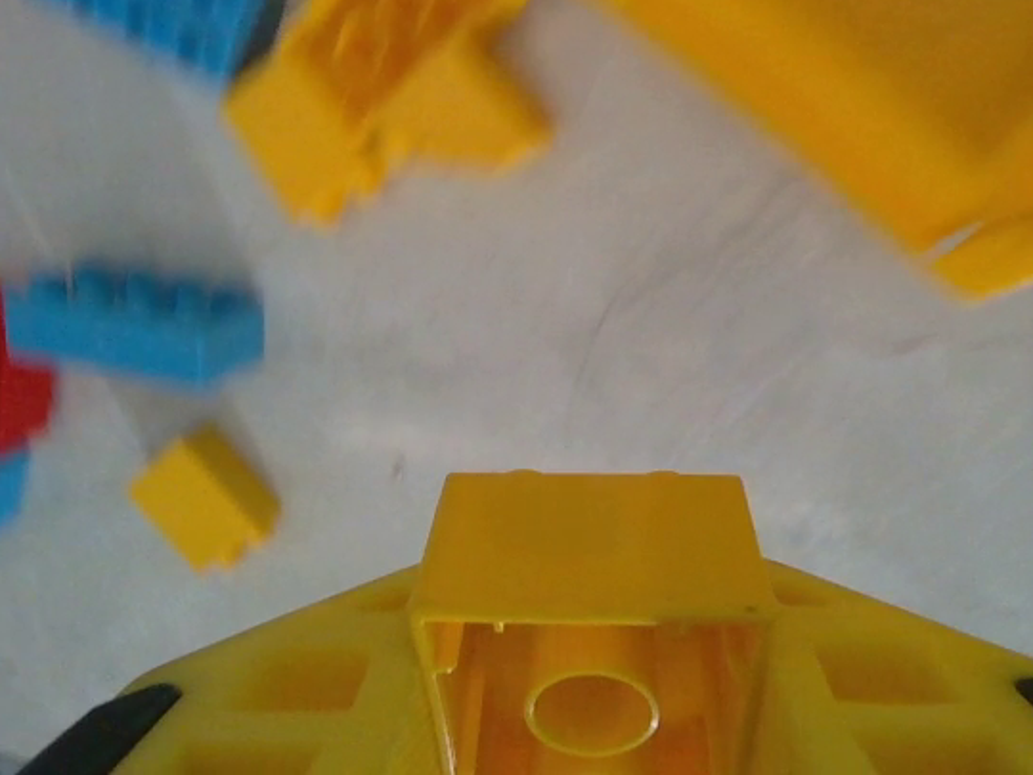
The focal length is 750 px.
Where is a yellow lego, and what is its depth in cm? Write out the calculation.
Position in the image: (201, 496)
Opposite edges: (163, 452), (249, 547)
Apparent span = sqrt((249 - 163)^2 + (547 - 452)^2) = 128 px
True span ≈ 4.1 cm
Distance = focal length * true span / apparent span = 750 * 4.1 / 128 = 24.0 cm
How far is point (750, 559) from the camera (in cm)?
7.4
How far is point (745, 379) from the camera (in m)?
0.216
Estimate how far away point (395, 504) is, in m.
0.246
